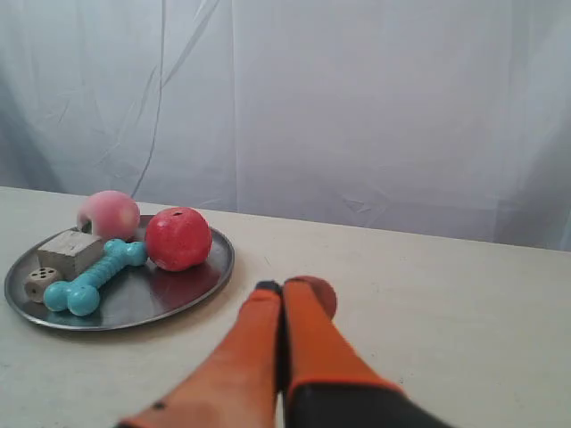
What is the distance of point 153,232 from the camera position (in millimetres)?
532

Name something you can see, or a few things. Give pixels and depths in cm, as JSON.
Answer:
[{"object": "pink ball", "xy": [110, 215], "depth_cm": 57.1}, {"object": "wooden cube", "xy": [70, 252], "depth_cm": 49.4}, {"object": "turquoise bone", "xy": [94, 277], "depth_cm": 49.2}, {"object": "steel plate", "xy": [183, 299], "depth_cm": 49.9}, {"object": "small die", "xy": [36, 283], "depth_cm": 47.2}]

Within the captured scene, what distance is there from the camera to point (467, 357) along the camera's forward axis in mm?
431

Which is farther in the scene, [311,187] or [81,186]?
[81,186]

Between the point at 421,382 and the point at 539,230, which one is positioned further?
the point at 539,230

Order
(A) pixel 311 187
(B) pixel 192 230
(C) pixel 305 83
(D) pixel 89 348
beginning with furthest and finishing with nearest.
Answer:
(A) pixel 311 187, (C) pixel 305 83, (B) pixel 192 230, (D) pixel 89 348

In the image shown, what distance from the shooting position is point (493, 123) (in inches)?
27.59

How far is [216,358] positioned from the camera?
0.257ft

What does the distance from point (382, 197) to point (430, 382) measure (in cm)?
43.2

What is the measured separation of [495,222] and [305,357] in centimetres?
77.8

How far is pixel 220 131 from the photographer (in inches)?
32.00

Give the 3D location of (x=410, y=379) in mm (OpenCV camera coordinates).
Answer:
(114, 167, 401)

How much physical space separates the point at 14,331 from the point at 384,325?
374 mm

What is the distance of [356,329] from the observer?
18.21 inches

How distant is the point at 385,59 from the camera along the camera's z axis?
69.7 centimetres

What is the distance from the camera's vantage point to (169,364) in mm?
407

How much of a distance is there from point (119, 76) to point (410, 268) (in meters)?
0.611

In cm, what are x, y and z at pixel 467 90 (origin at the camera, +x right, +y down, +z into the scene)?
(28.5, -16.3, 68.9)
